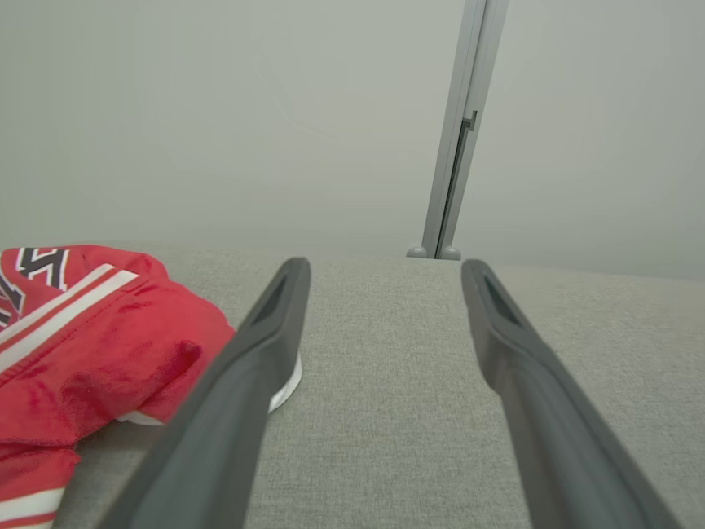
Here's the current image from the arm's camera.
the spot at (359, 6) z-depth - 0.582 m
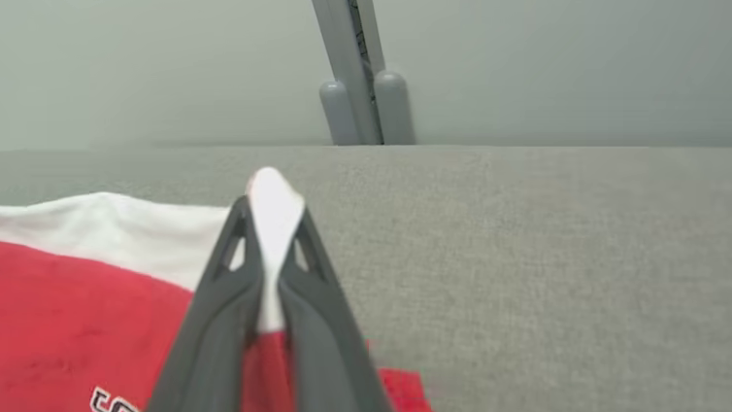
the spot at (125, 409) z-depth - 0.134 m
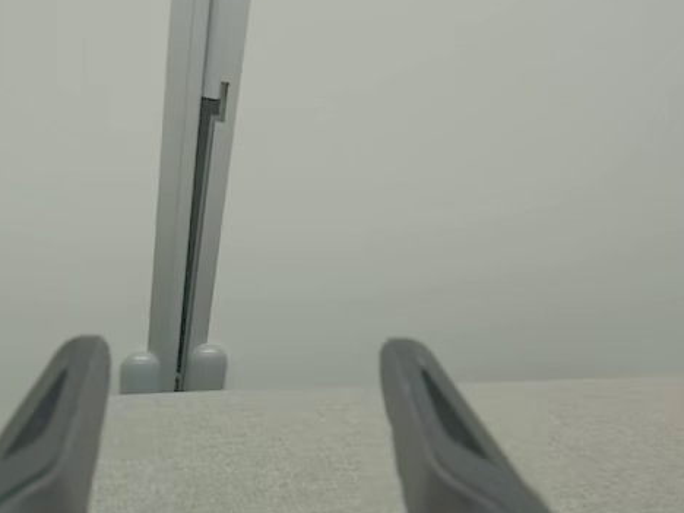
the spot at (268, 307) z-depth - 0.735 m
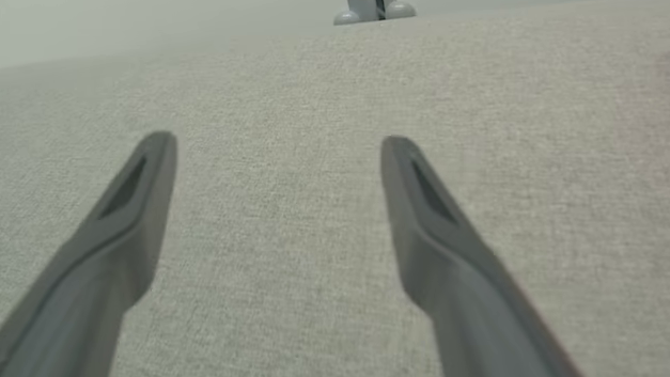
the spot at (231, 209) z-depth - 0.261 m
